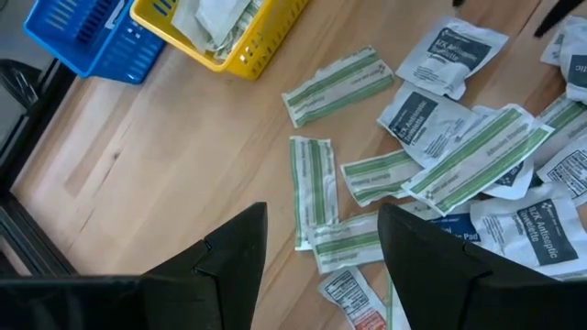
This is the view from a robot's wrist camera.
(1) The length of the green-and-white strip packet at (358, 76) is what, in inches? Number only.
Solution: 3.2
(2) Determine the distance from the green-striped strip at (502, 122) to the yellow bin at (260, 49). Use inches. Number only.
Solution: 6.9
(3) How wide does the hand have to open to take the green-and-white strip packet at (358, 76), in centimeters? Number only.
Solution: 3.4
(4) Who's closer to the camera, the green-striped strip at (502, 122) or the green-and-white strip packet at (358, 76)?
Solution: green-striped strip
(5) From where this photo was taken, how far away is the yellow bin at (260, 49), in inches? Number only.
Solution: 9.0
